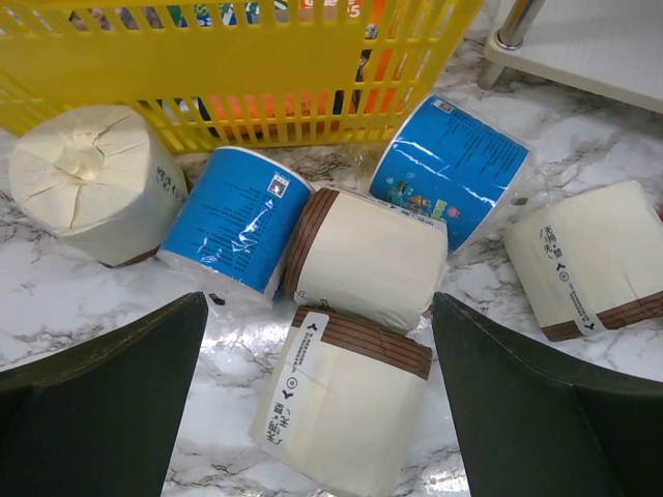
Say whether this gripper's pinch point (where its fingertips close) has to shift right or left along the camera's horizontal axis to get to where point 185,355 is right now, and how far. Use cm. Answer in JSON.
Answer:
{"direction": "left", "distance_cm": 4.2}

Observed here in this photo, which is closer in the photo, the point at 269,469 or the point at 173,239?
the point at 173,239

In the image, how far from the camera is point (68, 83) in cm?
30.4

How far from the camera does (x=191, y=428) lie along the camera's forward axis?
36.4 centimetres

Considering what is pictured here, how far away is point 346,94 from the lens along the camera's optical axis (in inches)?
13.71

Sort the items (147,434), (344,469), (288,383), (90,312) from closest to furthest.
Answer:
1. (147,434)
2. (344,469)
3. (288,383)
4. (90,312)

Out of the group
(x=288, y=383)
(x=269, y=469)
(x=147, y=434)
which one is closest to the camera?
(x=147, y=434)

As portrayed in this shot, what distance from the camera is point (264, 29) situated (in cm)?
26.4

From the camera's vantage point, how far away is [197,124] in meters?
0.377

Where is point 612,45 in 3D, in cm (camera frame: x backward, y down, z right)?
(-42.0, -21.8, 29.1)

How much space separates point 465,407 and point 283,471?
29.6 centimetres

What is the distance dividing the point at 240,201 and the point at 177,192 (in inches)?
3.82

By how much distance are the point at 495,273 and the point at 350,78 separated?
23.8 centimetres

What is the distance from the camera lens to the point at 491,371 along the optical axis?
95mm

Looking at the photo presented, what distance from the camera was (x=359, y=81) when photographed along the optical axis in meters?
0.337

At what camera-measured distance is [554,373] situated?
0.076 m

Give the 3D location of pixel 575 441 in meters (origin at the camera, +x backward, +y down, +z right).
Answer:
(-0.062, 0.029, 0.037)

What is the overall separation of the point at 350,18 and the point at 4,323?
1.364 feet

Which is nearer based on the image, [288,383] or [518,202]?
[288,383]

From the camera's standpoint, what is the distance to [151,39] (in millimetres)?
265

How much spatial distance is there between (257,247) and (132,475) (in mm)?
221

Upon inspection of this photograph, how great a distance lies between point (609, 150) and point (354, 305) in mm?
369

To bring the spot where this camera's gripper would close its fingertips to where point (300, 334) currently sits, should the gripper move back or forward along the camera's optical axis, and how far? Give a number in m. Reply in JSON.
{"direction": "forward", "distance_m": 0.150}

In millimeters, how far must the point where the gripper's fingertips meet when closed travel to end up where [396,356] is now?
156

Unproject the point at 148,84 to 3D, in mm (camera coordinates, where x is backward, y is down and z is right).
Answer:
(-313, -132, -144)

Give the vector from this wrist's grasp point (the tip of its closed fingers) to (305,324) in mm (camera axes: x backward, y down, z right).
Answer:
(-155, 35, -15)

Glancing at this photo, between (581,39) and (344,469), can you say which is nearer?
(344,469)
